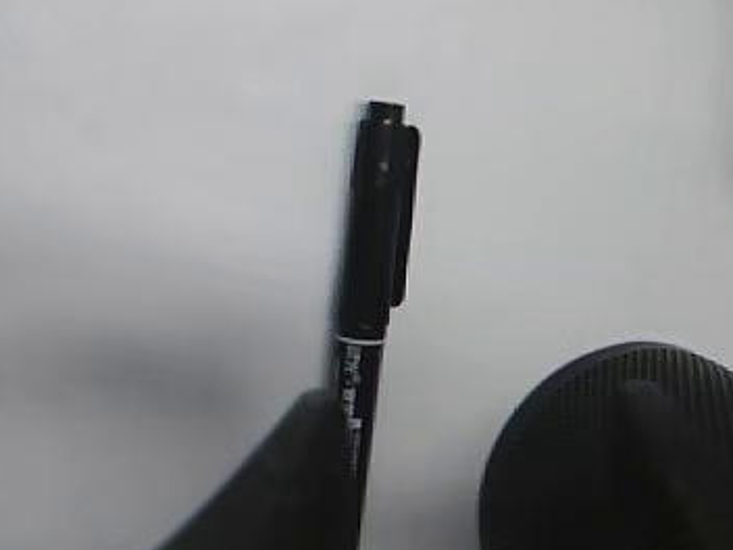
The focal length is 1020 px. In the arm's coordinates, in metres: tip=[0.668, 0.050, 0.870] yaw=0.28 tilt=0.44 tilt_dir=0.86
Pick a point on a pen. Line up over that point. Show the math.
Pen: at (373, 276)
Where the gripper would land: (299, 294)
Gap right in the image ≈ 0.014 m
Gap up in the image ≈ 0.004 m
Image right, in the arm's axes = (cos(yaw), sin(yaw)) = (cos(0.28), sin(0.28)) = (0.961, 0.276)
Image up, in the arm's axes = (-sin(yaw), cos(yaw)) = (-0.276, 0.961)
Move = gap right × image right + gap up × image up = 0.014 × (0.961, 0.276) + 0.004 × (-0.276, 0.961) = (0.012, 0.008) m
Goal = tip + move = (0.668, 0.050) + (0.012, 0.008) = (0.680, 0.058) m
Distance to move = √(0.012² + 0.008²) = 0.014 m
Lined up before the move (within 0.02 m)? 0.014 < 0.02, so yes
